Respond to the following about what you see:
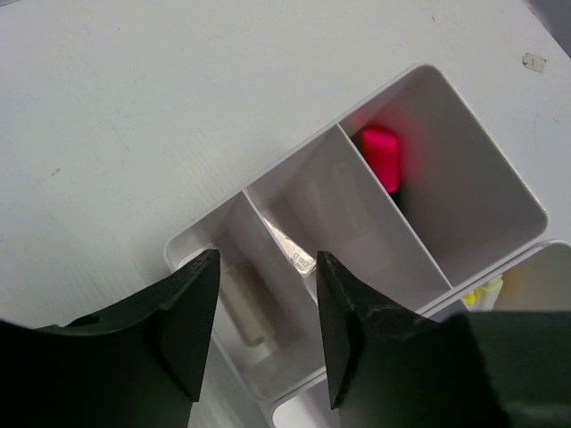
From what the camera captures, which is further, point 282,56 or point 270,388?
point 282,56

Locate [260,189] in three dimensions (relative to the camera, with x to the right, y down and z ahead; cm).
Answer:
(-1.0, -1.5, 19.3)

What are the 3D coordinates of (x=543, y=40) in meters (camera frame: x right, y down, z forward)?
(0.295, -0.197, 0.386)

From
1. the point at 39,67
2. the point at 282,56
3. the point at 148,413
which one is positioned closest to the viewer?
the point at 148,413

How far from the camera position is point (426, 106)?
17.3cm

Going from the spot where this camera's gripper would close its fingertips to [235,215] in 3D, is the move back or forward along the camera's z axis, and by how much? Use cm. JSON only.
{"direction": "forward", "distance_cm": 5.5}

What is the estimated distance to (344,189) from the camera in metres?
0.187

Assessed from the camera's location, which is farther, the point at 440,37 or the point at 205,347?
the point at 440,37

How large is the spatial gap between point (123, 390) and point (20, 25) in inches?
12.18

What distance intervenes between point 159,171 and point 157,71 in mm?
84

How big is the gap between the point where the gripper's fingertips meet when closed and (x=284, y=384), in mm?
70

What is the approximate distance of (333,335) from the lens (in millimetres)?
97

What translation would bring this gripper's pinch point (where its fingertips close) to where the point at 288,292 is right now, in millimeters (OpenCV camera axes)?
(11, 25, 48)

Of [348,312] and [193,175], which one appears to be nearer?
[348,312]

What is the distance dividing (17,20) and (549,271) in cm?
37.8

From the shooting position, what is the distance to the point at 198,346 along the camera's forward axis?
0.369ft

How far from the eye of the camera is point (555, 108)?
1.196 feet

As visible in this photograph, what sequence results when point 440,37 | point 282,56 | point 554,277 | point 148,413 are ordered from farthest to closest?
point 440,37, point 282,56, point 554,277, point 148,413

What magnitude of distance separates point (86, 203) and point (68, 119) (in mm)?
65

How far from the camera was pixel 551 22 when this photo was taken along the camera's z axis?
1.360 feet

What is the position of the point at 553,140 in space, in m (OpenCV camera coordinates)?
(0.280, -0.078, 0.352)

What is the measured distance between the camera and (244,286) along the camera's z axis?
0.782 feet

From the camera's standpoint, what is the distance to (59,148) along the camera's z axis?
0.243 meters

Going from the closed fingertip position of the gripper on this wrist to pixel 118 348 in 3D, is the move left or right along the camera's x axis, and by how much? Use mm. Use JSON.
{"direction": "left", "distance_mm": 22}

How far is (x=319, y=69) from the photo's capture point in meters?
0.309

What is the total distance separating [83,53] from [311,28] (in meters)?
0.193

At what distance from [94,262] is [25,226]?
5.0 cm
